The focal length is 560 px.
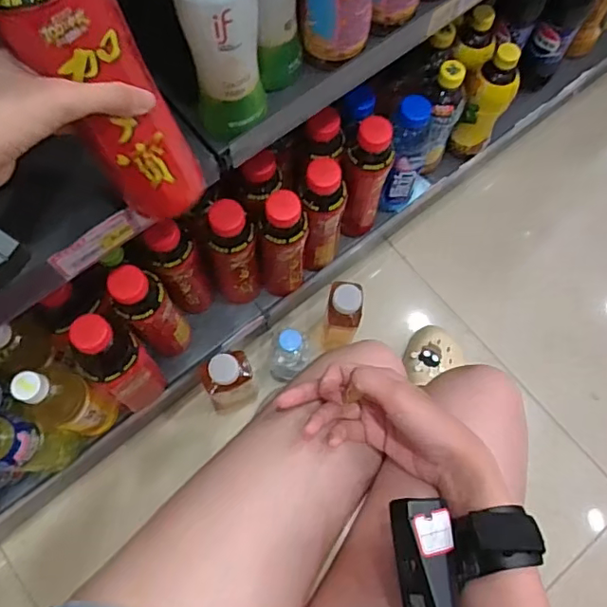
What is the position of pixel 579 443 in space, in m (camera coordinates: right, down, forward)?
(0.467, 0.236, 0.938)

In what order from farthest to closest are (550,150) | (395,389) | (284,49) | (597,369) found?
(550,150) → (597,369) → (284,49) → (395,389)

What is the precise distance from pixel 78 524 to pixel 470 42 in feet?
3.01

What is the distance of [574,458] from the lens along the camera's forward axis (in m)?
0.89

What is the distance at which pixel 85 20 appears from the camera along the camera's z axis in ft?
0.91

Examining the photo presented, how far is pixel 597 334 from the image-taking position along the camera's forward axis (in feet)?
3.12

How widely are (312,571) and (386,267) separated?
2.221 feet

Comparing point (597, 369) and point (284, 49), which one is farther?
point (597, 369)

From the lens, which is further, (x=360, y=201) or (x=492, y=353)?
(x=492, y=353)

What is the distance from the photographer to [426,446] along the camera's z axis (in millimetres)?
373

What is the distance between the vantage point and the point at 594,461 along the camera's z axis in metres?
0.92

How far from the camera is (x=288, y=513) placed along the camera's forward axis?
38.4 cm

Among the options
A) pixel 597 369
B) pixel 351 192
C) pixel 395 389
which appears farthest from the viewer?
pixel 597 369

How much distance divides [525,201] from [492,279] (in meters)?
0.15

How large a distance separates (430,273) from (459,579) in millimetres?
749

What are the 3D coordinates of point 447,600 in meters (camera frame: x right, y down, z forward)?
(0.083, 0.172, 0.321)

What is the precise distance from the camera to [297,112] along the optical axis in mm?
512

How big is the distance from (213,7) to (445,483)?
35.1 cm

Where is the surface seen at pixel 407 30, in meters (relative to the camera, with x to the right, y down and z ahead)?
(0.098, -0.258, 0.526)

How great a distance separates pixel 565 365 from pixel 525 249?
0.702 feet

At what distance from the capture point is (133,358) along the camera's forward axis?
2.075 ft

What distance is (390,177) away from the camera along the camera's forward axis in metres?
0.79

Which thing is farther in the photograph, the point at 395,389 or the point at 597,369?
the point at 597,369
